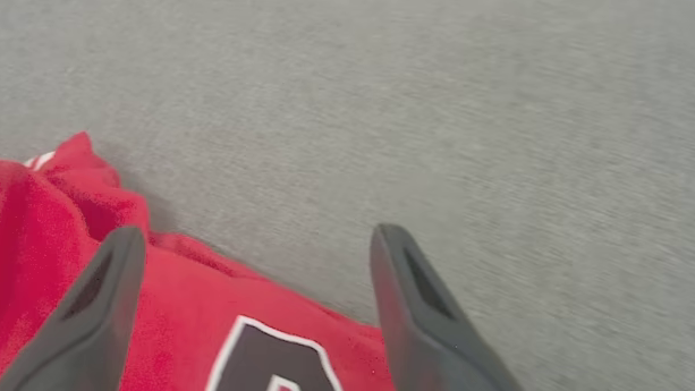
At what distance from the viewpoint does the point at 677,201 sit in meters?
0.272

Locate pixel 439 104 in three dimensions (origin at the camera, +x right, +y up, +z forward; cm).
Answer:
(4.7, 4.8, 30.4)

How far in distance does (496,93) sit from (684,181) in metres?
0.091

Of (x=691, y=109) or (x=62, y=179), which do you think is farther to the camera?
(x=691, y=109)

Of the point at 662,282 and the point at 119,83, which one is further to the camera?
the point at 119,83

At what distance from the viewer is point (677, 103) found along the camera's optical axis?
0.994 ft

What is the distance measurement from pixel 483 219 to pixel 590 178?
0.177 ft

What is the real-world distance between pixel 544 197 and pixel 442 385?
20.9 centimetres

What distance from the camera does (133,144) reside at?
296 mm

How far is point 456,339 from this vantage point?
0.085 meters

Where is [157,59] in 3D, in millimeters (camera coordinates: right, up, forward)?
(-119, 85, 332)

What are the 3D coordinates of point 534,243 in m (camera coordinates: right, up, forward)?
(0.079, -0.020, 0.261)

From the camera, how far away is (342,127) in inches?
11.69

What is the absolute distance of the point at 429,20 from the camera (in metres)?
0.342

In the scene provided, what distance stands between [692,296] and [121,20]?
0.344 m

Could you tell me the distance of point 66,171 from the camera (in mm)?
241

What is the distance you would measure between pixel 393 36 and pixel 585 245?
6.08 inches

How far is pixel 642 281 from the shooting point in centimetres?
25.2

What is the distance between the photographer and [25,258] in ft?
0.692

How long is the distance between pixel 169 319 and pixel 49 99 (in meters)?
0.199

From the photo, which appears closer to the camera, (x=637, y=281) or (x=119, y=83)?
(x=637, y=281)
